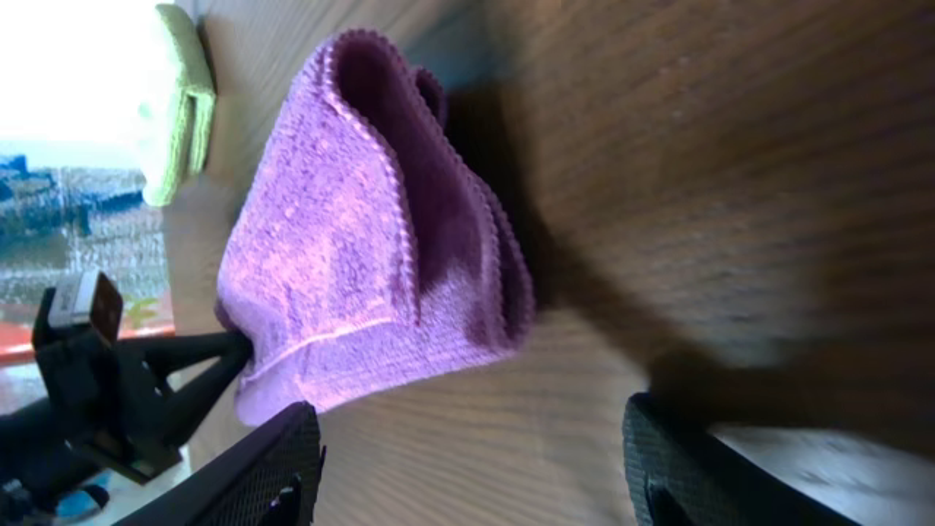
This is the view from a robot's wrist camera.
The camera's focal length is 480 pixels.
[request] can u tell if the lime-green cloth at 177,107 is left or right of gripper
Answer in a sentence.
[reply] In the photo, the lime-green cloth at 177,107 is found to the left of the gripper.
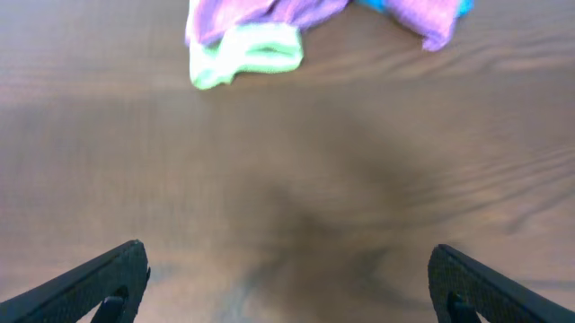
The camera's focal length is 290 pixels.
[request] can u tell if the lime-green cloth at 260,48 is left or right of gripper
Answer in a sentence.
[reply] In the photo, the lime-green cloth at 260,48 is found to the left of the gripper.
